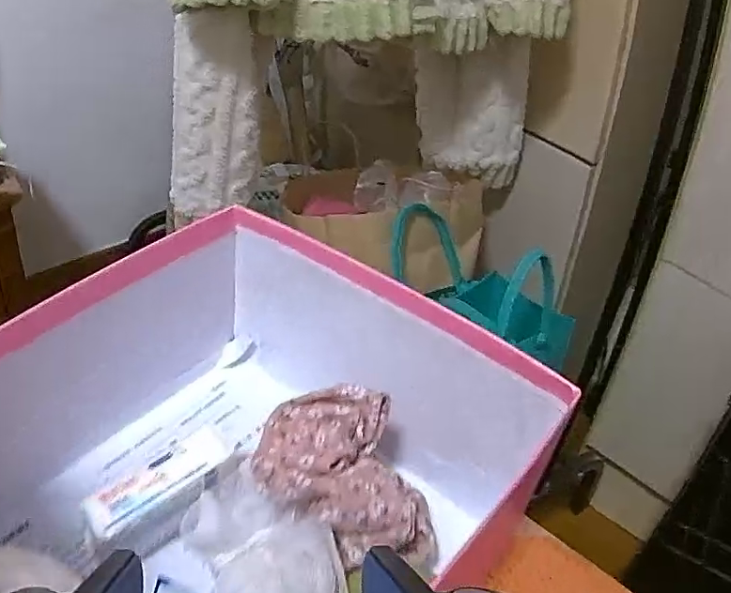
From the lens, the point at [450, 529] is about 327 millimetres away.
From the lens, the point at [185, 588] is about 263 millimetres away.
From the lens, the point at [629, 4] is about 881 millimetres away.
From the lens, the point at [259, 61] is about 829 millimetres away.
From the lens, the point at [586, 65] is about 977 millimetres away.
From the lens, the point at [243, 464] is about 286 millimetres away.
